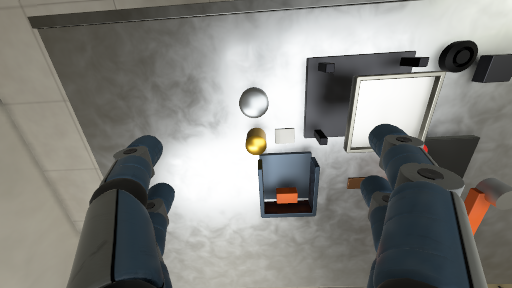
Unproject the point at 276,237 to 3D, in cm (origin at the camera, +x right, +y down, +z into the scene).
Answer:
(7.5, 34.3, 72.9)

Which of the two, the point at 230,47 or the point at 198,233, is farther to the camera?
the point at 198,233

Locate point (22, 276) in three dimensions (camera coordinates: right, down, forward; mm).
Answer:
(-1716, 974, 1458)

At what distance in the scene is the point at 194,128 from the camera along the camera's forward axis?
0.560 m

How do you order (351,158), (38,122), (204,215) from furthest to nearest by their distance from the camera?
(38,122) → (204,215) → (351,158)

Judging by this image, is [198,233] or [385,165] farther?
[198,233]

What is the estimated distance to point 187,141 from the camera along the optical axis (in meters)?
0.577

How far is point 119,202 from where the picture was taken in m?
0.065

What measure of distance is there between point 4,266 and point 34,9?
1.695 metres

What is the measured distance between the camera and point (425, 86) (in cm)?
33.8

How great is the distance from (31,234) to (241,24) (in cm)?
222.6

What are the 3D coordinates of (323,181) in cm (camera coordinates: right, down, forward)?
(21.2, 11.8, 62.4)

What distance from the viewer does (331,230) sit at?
0.709 meters

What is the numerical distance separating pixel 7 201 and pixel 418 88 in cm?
233.6

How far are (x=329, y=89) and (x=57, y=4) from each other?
5.339 ft

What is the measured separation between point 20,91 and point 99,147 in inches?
56.16

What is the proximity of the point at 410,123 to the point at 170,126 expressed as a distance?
1.838 ft

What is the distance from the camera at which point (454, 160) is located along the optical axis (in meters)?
0.550

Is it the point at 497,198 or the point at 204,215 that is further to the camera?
the point at 204,215

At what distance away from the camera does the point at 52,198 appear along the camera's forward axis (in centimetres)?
168.7

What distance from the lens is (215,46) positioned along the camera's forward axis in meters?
0.473

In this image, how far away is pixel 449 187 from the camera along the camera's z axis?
63 millimetres

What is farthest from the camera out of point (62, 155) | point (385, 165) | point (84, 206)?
point (84, 206)
